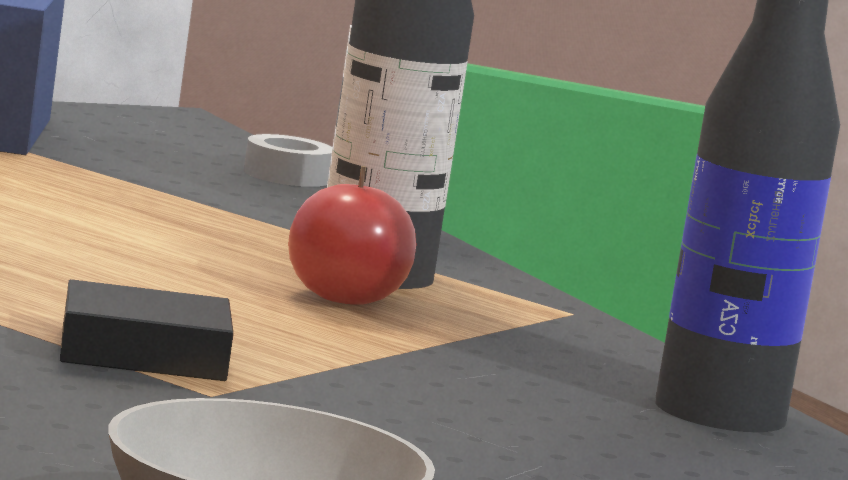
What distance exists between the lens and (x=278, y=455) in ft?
3.576

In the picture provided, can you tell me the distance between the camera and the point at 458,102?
147.5cm

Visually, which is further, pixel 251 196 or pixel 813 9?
pixel 251 196

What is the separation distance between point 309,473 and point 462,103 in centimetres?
170.4

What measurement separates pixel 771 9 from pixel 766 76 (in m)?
0.030

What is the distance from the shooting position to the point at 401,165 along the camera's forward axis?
1462 millimetres

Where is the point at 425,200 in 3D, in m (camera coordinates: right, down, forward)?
(0.001, -0.020, 1.472)

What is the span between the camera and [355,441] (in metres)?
1.085

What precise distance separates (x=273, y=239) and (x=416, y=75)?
144mm

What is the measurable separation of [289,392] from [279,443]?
16.9cm

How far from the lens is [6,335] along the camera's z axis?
1.282 meters

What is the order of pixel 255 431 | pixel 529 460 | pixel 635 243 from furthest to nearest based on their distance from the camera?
pixel 635 243, pixel 529 460, pixel 255 431

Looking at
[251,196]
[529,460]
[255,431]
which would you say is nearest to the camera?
[255,431]

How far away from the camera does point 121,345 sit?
1.252m

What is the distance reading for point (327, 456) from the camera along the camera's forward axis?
3.567 feet

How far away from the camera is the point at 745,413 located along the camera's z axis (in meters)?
1.306

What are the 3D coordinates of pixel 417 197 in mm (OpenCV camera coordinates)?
(-3, -21, 1469)

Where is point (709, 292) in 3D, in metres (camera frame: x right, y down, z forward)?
(0.125, 0.023, 1.299)

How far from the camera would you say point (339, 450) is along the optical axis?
3.565 feet

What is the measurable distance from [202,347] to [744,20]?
13.197 ft

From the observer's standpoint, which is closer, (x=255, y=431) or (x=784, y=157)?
(x=255, y=431)

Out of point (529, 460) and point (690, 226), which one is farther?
point (690, 226)

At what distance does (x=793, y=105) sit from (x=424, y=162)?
246 mm
